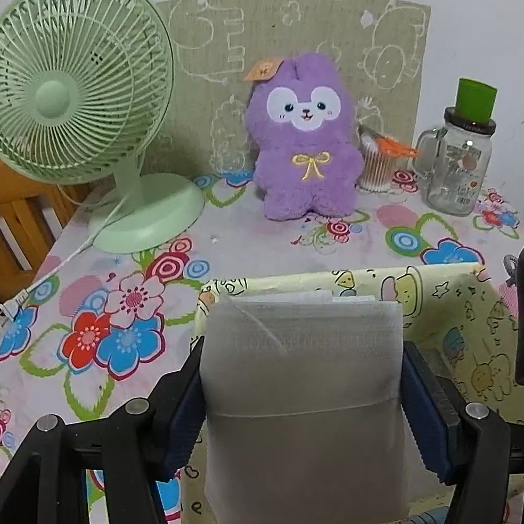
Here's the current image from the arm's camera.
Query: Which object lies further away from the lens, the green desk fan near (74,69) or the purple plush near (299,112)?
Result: purple plush
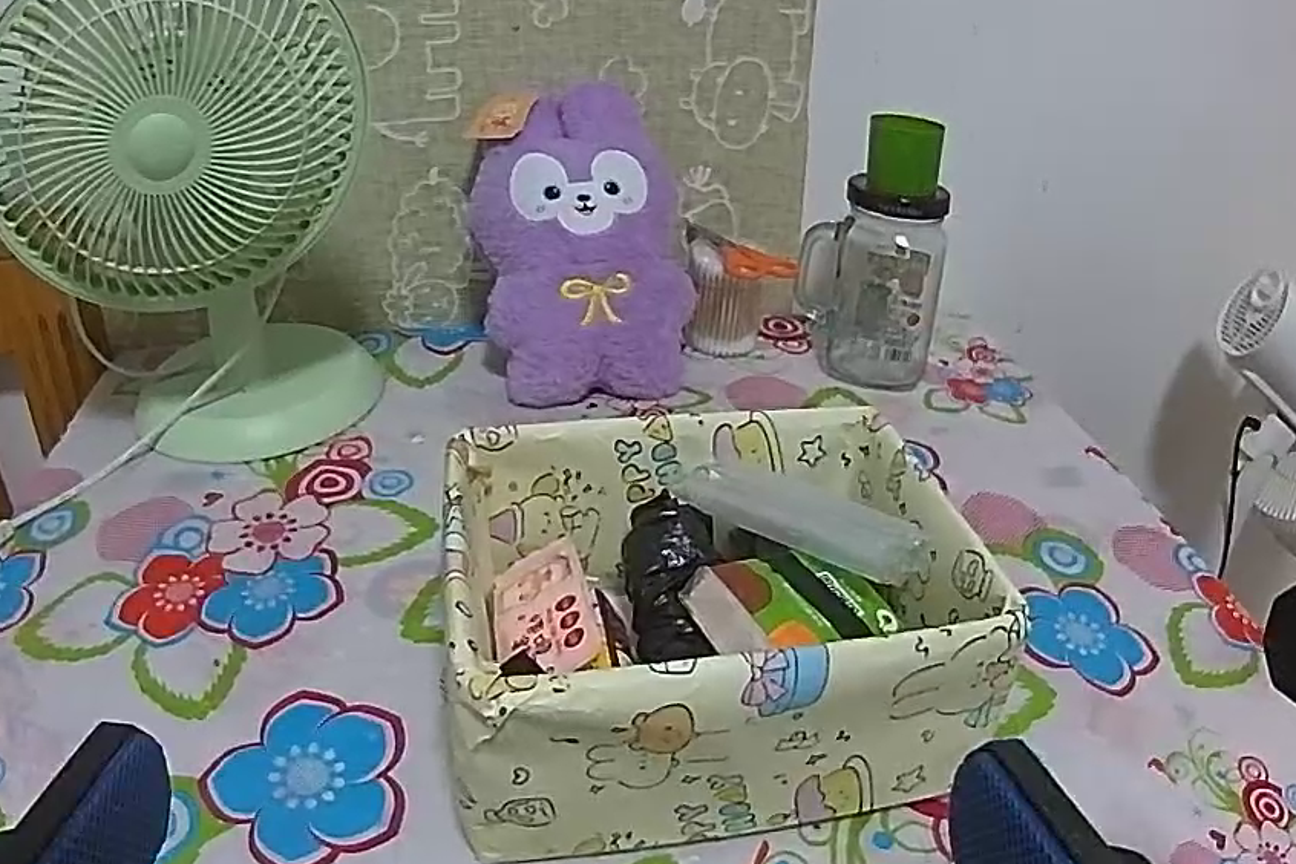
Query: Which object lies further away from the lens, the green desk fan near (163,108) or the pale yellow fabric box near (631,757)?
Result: green desk fan
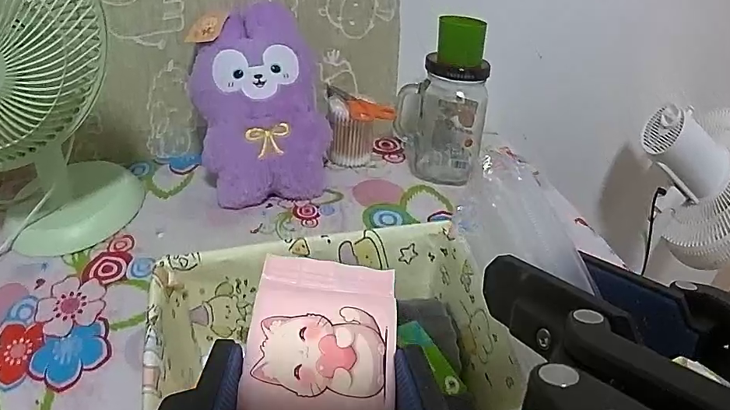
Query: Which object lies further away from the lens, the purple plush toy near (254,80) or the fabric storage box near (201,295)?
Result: purple plush toy
